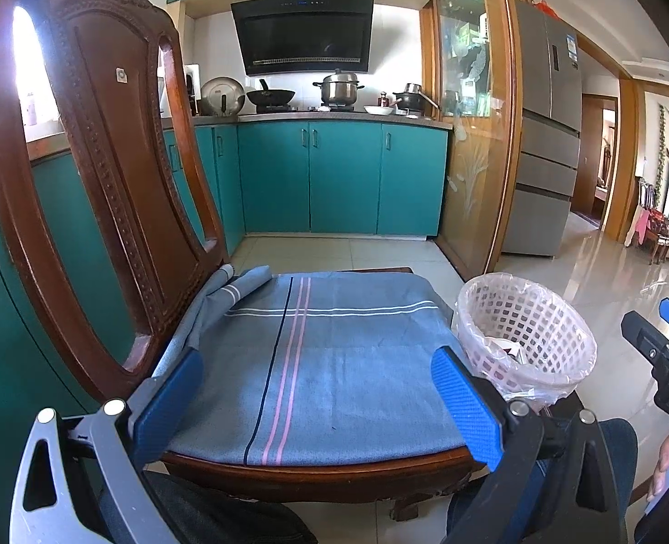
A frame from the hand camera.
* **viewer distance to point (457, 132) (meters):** 1.418
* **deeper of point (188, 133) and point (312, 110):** point (312, 110)
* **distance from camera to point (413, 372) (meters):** 0.349
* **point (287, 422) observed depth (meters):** 0.283
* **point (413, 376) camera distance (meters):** 0.345
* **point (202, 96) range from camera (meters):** 1.410
